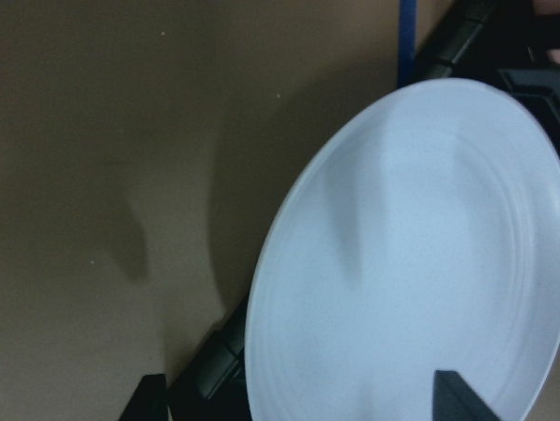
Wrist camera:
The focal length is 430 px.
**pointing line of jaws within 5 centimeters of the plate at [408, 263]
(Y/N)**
N

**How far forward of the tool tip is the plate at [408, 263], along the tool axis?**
6.5 centimeters

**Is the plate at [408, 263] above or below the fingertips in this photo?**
above

